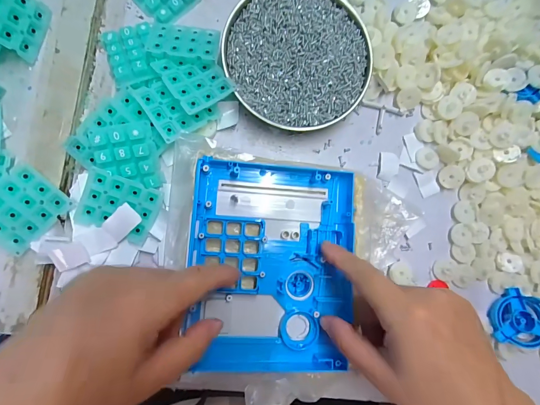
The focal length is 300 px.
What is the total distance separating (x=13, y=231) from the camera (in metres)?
0.240

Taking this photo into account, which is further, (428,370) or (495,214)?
(495,214)

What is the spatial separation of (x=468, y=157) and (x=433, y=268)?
0.119m

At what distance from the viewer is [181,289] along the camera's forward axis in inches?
7.06

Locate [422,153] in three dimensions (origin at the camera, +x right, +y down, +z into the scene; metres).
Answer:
(0.154, -0.049, 0.306)

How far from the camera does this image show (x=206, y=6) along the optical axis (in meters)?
0.290

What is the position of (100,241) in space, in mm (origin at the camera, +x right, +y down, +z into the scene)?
(-145, 33, 261)

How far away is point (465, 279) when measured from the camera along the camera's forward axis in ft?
1.001

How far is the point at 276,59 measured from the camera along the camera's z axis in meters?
0.281

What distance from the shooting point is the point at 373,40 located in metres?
0.294

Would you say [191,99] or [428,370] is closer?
[428,370]

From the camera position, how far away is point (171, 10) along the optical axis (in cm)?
28.1

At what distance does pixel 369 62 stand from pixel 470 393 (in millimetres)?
265

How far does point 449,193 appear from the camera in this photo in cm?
31.1

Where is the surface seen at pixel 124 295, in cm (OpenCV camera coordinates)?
(-7.9, 5.0, 16.5)

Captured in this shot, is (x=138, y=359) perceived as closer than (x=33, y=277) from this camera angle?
Yes

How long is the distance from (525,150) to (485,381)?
23.9 cm

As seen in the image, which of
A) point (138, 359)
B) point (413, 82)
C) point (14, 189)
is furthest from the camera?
point (413, 82)

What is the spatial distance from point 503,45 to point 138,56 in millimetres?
346

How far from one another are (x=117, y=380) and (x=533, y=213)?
0.382 metres

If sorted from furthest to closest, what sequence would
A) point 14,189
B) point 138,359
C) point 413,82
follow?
1. point 413,82
2. point 14,189
3. point 138,359

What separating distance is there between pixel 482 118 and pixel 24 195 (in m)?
0.425

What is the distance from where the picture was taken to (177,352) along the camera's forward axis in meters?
0.184
